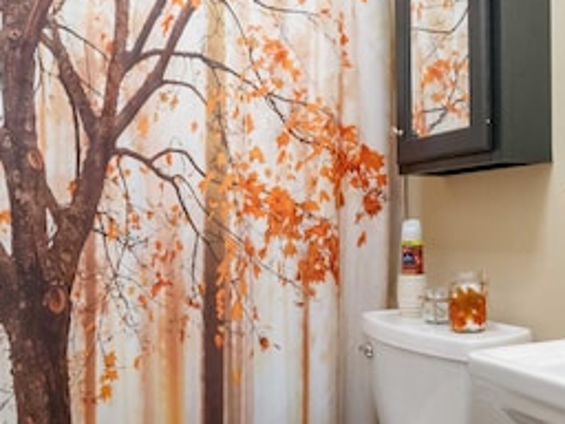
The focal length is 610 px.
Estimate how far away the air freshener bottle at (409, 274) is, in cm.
152.7
